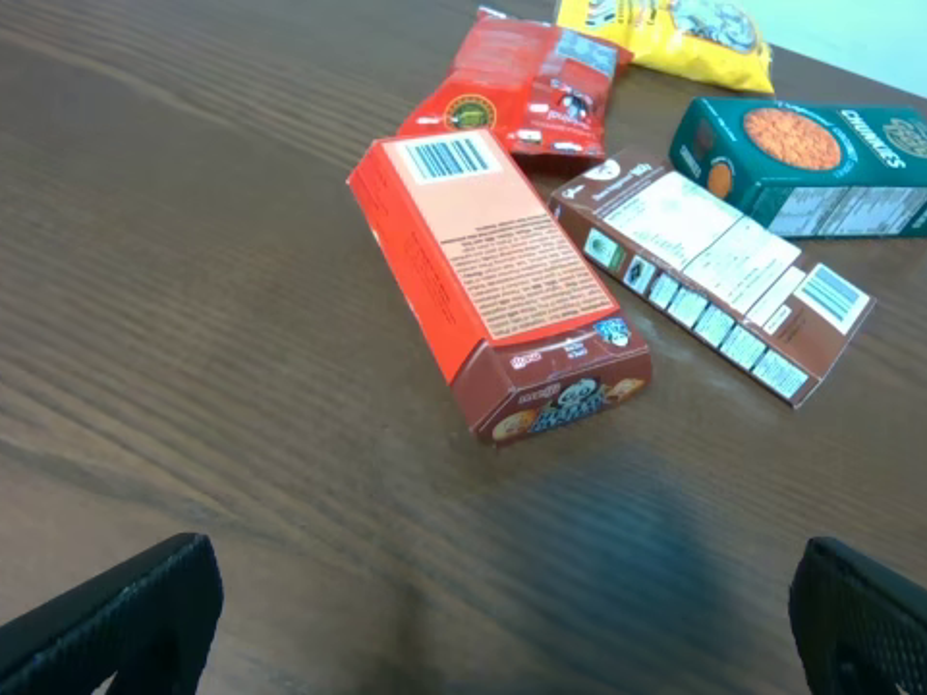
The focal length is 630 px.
Pushed sideways the long way to the frame's border, which border does the yellow plastic snack pouch hit, left or right?
left
Looking at a transparency of this image from the side where it reads correctly, is the yellow plastic snack pouch to the right or left?
right
